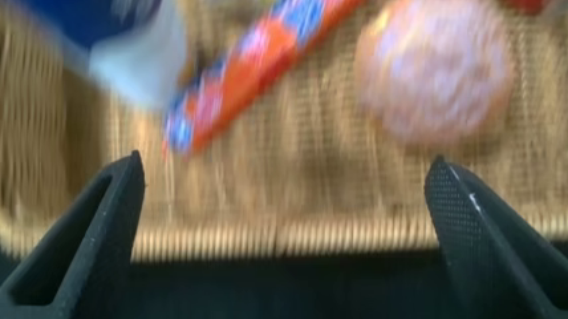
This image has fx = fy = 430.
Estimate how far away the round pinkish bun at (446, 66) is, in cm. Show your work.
Real size ≈ 6.8 cm
Endpoints: (355, 66), (512, 66)
Size in the image = 512 - 355 = 157 px
Distance = focal length × real size / size in the image = 430 × 6.8 / 157 = 18.6 cm
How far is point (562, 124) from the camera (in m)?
0.23
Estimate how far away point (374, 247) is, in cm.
24.4
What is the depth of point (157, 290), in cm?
25.5
